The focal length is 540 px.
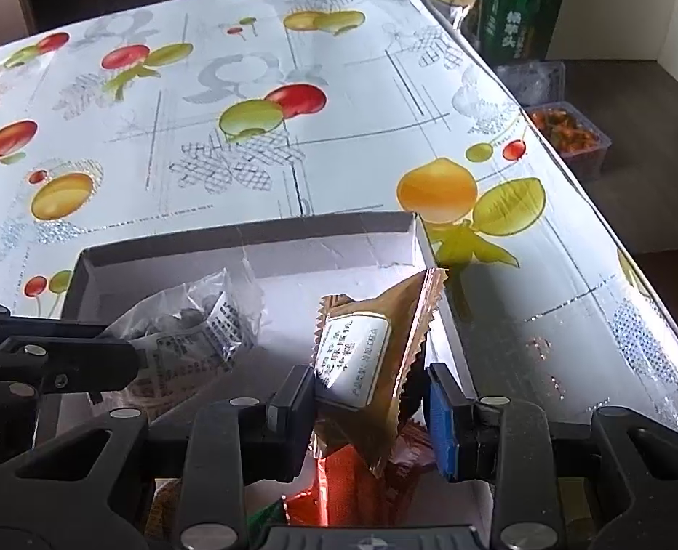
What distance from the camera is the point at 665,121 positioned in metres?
1.70

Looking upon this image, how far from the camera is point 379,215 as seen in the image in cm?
29.1

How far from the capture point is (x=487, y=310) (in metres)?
0.29

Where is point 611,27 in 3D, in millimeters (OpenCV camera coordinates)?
(1104, -1006, 1840)

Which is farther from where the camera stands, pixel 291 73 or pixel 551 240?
pixel 291 73

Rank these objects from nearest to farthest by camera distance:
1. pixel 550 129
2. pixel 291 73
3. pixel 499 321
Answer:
pixel 499 321, pixel 291 73, pixel 550 129

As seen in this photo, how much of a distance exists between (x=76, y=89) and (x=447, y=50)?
1.213ft

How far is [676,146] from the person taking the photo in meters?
1.60

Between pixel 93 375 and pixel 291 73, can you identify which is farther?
pixel 291 73

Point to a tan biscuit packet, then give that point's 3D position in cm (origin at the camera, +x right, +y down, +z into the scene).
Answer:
(371,346), at (0.8, 1.8, 13.9)

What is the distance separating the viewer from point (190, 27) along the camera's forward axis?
1.840 ft

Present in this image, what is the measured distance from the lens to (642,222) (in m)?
1.37

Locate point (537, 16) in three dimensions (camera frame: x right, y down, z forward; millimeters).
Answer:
(569, -745, 1360)

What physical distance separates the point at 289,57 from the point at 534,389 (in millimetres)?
388

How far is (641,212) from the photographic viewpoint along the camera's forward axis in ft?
4.59

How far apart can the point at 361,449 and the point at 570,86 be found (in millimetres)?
2046

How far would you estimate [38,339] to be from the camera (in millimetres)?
158

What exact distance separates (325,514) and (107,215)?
0.870 ft
